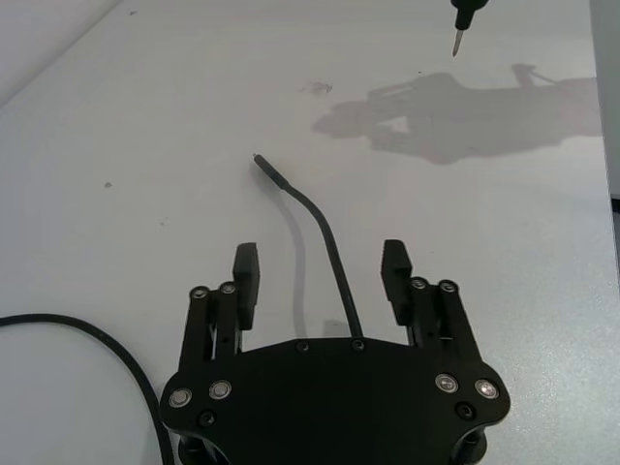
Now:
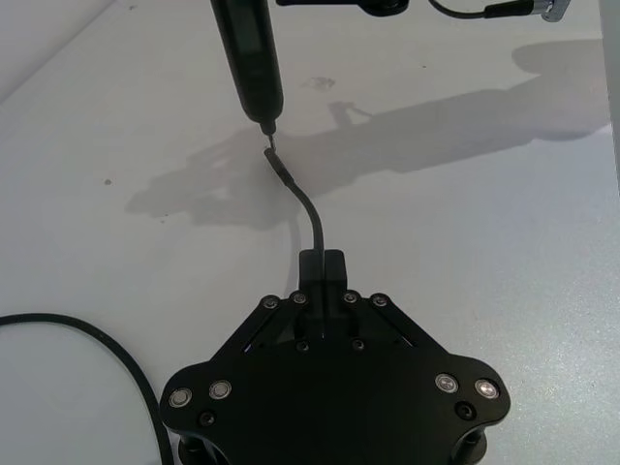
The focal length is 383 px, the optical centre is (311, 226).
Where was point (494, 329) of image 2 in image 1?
[488, 329]
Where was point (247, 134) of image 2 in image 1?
[244, 137]
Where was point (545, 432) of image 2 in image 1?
[537, 429]
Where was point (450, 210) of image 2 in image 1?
[445, 213]
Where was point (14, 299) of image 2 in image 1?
[14, 300]
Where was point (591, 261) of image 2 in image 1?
[582, 262]
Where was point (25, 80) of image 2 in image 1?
[25, 83]
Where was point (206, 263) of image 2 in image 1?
[206, 264]
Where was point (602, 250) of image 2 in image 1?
[592, 252]
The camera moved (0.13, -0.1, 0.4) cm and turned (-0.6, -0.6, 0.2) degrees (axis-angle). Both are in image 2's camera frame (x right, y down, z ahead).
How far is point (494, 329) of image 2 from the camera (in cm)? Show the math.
Match in image 1: (488, 329)
Lens distortion: small
Without the rotation = (488, 329) rotated by (0.6, 0.6, -0.2) degrees = (493, 325)
Shift in y = 325 − 329 = -4 px, too small to triangulate
Depth ≈ 18.6 cm
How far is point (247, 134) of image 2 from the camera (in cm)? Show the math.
Match in image 1: (244, 137)
Lens distortion: small
Without the rotation = (244, 137) rotated by (0.6, 0.6, -0.2) degrees = (248, 133)
Shift in x = 248 − 247 = 1 px, too small to triangulate
Depth ≈ 28.4 cm
